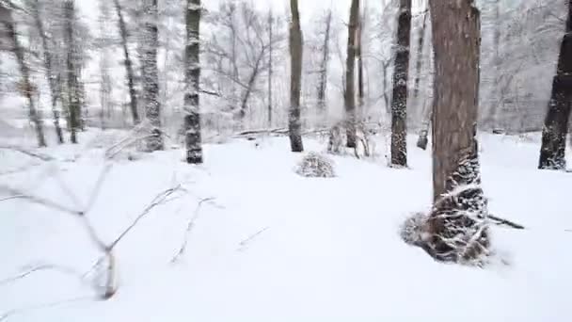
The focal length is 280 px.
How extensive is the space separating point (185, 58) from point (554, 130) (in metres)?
7.04

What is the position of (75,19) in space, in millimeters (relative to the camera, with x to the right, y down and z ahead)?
(-6058, -4079, 8031)

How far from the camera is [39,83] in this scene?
3711mm

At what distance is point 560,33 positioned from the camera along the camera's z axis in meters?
6.33

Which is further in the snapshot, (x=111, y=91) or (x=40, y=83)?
(x=111, y=91)

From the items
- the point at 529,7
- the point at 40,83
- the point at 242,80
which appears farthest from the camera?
the point at 242,80

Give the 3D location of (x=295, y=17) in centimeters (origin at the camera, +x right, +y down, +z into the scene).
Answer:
(26, -380, 738)

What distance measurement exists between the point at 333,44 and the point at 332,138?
58.3 ft

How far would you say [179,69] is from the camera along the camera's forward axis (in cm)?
698

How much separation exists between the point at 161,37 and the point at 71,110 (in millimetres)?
5711

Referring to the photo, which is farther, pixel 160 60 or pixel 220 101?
pixel 160 60

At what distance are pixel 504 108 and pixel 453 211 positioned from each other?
16360 millimetres

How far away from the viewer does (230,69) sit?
17156mm

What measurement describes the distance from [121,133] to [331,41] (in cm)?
2132

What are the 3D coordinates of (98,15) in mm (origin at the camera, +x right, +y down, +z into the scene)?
(-6381, -4941, 9477)

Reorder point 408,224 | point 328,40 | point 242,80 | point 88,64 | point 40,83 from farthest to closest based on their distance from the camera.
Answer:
point 328,40, point 242,80, point 88,64, point 40,83, point 408,224

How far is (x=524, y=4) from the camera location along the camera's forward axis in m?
6.27

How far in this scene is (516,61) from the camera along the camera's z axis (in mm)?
10594

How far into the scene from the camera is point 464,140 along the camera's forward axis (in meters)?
2.05

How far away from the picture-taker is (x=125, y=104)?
10992 millimetres

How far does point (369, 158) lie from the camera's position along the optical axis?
6.64 metres

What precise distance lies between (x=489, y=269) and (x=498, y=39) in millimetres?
13471

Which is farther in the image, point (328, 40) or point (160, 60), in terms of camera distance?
point (328, 40)
